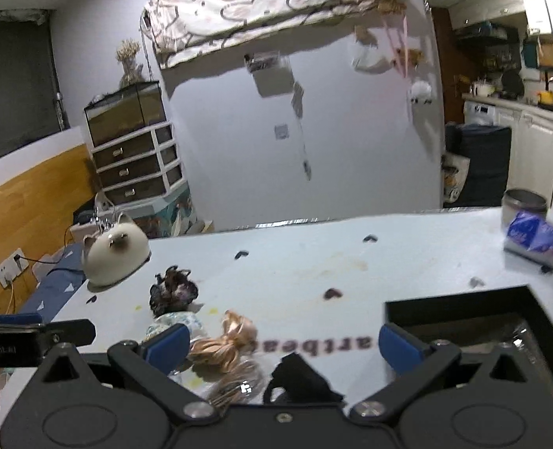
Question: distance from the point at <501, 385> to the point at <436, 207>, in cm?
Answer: About 133 centimetres

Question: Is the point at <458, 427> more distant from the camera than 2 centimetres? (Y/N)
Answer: Y

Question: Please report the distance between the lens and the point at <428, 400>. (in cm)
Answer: About 5 centimetres

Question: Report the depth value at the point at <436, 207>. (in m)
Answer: About 1.19 metres

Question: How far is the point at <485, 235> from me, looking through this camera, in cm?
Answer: About 47 centimetres

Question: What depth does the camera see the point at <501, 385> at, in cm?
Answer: About 5 centimetres

